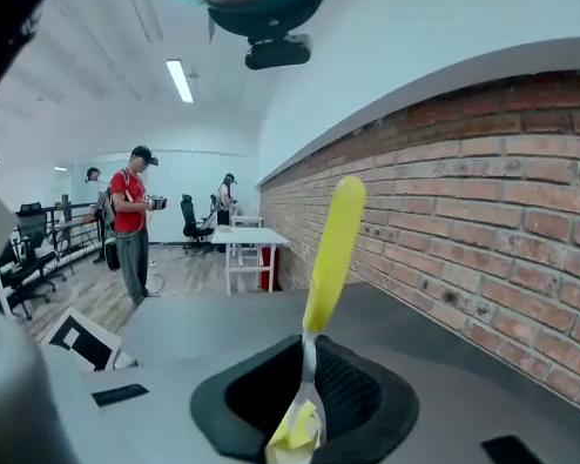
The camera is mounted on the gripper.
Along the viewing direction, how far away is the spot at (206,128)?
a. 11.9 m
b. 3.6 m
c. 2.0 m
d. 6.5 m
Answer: b
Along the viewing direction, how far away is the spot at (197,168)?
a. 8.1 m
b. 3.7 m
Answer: b
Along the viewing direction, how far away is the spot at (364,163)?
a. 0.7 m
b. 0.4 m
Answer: a
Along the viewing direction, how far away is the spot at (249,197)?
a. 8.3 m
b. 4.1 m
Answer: b
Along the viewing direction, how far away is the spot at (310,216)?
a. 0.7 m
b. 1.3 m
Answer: b
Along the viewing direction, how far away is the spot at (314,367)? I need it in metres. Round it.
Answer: 0.1 m
